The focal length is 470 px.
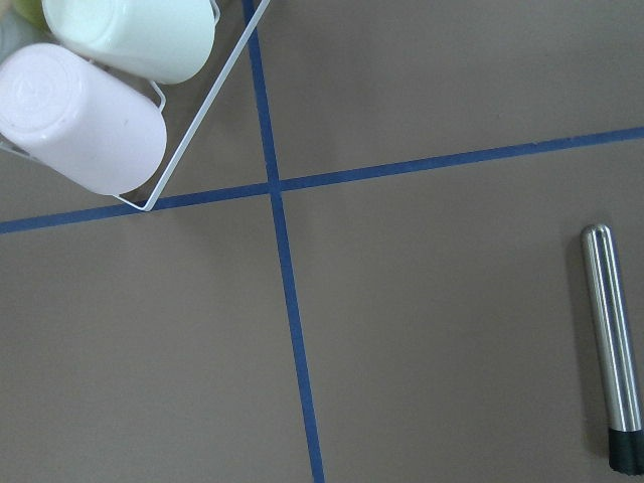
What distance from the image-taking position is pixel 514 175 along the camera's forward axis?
0.41 metres

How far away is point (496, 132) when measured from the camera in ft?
1.36

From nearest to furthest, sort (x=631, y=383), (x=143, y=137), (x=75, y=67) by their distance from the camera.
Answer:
(x=75, y=67) < (x=143, y=137) < (x=631, y=383)

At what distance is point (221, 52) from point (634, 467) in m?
0.49

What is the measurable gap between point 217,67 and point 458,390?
35.2 cm

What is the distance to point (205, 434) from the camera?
403 millimetres

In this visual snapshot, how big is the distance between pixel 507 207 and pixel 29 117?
1.183 ft

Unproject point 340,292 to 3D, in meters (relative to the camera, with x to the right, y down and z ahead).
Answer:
(0.016, 0.042, 0.409)

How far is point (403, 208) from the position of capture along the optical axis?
0.41 m

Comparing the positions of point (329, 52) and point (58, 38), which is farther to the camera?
point (329, 52)

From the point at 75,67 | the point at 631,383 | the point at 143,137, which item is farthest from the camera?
the point at 631,383

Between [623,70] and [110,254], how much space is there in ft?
1.58

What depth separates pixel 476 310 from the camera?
0.41 meters

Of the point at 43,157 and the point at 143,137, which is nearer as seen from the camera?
the point at 43,157

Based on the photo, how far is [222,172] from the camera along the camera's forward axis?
41.0cm

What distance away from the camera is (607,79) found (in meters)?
0.42

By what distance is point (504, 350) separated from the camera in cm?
41.0

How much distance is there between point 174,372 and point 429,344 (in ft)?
0.73

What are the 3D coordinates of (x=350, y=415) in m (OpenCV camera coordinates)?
(0.024, 0.148, 0.406)

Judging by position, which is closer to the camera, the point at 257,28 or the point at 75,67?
the point at 75,67

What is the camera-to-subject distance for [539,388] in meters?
0.41

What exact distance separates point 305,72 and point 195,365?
27.3cm

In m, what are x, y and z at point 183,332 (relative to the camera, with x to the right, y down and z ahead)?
(-0.120, 0.076, 0.405)
